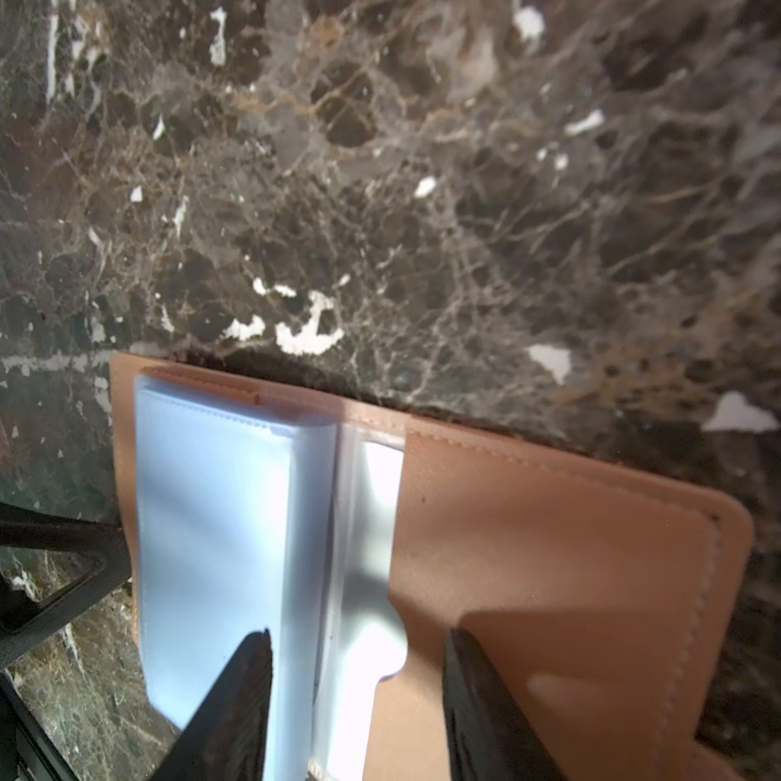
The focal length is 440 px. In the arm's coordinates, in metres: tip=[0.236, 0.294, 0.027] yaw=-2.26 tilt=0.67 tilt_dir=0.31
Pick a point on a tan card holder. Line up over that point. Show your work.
Tan card holder: pixel (576, 557)
Where the gripper would land: (380, 624)
Offset right in the image ≈ 0.040 m
Offset up in the image ≈ 0.027 m
Image right, in the arm's axes = (cos(yaw), sin(yaw)) = (cos(-2.26), sin(-2.26)) = (-0.636, -0.772)
Image up, in the arm's axes = (-sin(yaw), cos(yaw)) = (0.772, -0.636)
Move = offset right × image right + offset up × image up = 0.040 × (-0.636, -0.772) + 0.027 × (0.772, -0.636) = (-0.005, -0.048) m
Goal = tip + move = (0.236, 0.294) + (-0.005, -0.048) = (0.231, 0.246) m
Length of the move = √((-0.005)² + (-0.048)²) = 0.048 m
Lined up to begin with (within 0.02 m)? 0.048 ≥ 0.02, so no
